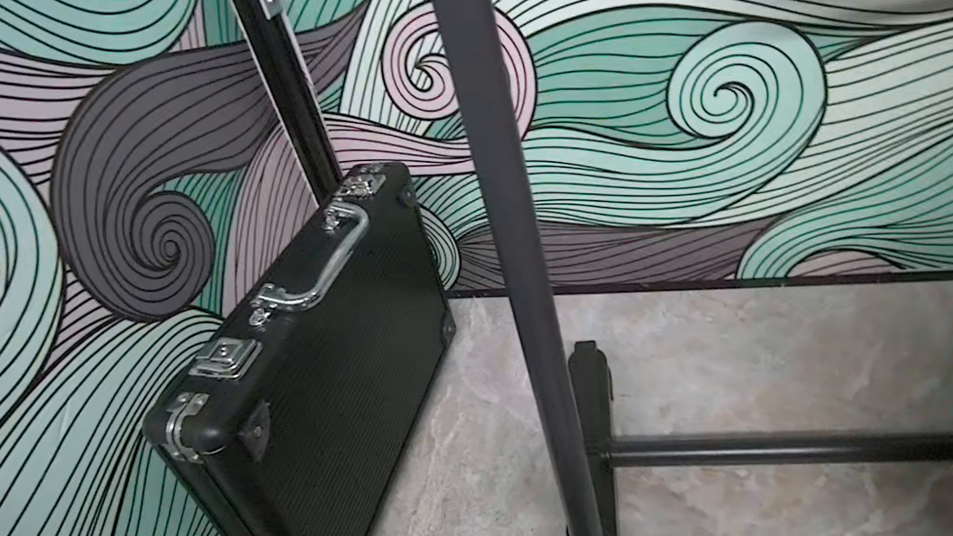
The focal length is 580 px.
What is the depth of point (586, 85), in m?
0.585
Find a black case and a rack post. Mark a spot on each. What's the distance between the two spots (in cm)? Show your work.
Black case: at (320, 383), depth ≈ 41.1 cm
Rack post: at (489, 121), depth ≈ 23.4 cm
Difference across the image ≈ 17.8 cm
Depth difference = 41.1 − 23.4 = 17.7 cm
Total distance = √(difference across the image² + depth difference²) = √(17.8² + 17.7²) = 25.1 cm
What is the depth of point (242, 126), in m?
0.580
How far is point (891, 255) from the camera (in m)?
0.602
